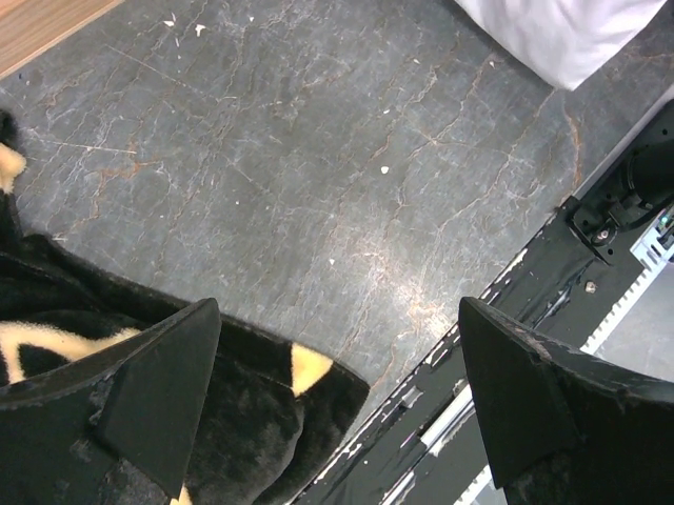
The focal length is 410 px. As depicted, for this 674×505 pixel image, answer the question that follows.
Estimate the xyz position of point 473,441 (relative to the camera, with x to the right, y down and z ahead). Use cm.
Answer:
(12.1, 17.7, 38.0)

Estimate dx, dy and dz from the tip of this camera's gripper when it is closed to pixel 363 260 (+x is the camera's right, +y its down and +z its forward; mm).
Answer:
(21, -12, 222)

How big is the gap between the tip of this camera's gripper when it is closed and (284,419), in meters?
0.205

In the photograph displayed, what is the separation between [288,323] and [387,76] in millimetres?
245

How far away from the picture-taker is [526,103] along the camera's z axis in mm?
409

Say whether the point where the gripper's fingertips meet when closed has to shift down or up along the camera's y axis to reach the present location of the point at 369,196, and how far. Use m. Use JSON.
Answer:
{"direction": "up", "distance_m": 0.070}

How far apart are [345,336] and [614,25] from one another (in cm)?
31.4

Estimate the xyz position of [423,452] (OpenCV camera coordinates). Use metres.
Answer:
(0.073, 0.184, 0.373)

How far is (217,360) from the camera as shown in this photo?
31.6 cm

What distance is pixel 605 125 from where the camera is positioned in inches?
16.74

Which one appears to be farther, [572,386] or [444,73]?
[444,73]

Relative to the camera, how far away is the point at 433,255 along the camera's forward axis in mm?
384

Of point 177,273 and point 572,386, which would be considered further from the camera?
point 177,273

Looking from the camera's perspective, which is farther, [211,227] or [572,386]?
[211,227]

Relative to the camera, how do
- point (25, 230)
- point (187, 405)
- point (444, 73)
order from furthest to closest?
point (444, 73) → point (25, 230) → point (187, 405)

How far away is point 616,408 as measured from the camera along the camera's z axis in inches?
2.47

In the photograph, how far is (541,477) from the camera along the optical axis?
86mm

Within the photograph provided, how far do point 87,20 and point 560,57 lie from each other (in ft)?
1.286

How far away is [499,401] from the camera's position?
0.357 ft

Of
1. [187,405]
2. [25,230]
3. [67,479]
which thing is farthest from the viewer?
[25,230]

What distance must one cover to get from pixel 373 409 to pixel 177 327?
0.960 ft

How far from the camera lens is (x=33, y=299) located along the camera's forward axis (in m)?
0.270

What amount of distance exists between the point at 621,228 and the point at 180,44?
0.455 metres

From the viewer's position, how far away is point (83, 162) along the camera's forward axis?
0.332 metres

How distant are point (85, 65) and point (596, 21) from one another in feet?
1.301

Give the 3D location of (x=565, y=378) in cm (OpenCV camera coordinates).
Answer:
(4.2, 2.4, 7.8)

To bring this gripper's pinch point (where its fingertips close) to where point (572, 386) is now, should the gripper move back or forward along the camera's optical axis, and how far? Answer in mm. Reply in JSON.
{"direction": "back", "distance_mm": 75}
